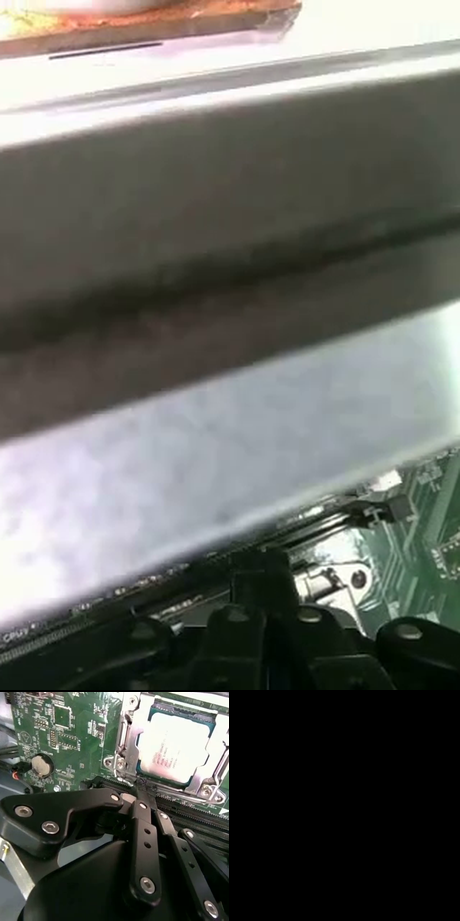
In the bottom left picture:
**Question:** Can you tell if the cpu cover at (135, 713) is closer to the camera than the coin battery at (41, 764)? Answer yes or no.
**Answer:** Yes.

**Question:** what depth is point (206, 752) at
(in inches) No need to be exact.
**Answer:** Its depth is about 5 inches.

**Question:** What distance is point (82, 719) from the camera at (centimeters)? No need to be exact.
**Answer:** 15 centimeters from the camera.

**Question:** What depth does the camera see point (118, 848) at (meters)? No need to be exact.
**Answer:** Approximately 0.08 meters.

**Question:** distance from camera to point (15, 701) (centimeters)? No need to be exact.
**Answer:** It's roughly 16 centimeters from the lens.

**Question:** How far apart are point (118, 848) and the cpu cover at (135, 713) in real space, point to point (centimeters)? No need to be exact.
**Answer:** Around 9 centimeters, point to point.

